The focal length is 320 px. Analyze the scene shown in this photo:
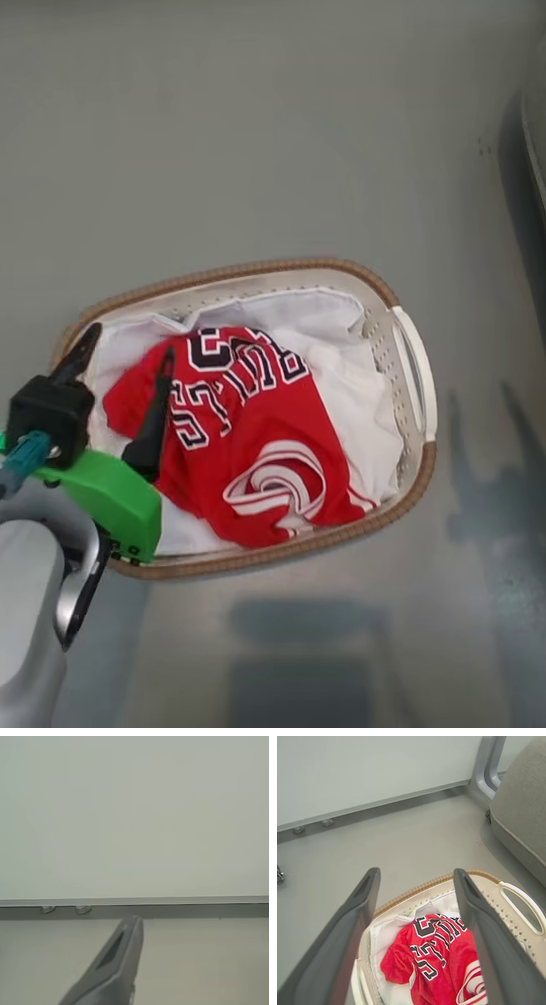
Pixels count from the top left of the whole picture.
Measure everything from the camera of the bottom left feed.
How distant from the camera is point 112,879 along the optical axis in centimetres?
71.6

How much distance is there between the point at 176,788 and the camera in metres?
0.579

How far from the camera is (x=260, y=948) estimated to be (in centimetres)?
62.7

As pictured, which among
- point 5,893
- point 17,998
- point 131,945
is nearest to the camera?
point 131,945

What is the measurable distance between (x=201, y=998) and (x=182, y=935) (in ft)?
0.564

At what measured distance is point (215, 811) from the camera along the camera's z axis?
0.583 metres

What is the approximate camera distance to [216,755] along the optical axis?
0.533 m

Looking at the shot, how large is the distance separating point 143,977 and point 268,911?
0.331 meters

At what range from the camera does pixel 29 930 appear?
82.2 cm

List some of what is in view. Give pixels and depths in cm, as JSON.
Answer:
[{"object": "pale partition wall", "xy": [117, 777], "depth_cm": 59.1}]

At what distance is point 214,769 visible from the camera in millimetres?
546

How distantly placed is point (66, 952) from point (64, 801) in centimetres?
32.3

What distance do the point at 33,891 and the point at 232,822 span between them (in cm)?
46.6

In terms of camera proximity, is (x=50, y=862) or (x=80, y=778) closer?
(x=80, y=778)

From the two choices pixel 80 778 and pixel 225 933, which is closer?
pixel 80 778

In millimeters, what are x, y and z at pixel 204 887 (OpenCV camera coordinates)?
(151, 36, 676)

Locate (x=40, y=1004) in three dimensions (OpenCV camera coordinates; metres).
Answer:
(-0.176, 0.255, 0.627)

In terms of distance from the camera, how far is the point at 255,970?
0.586 meters
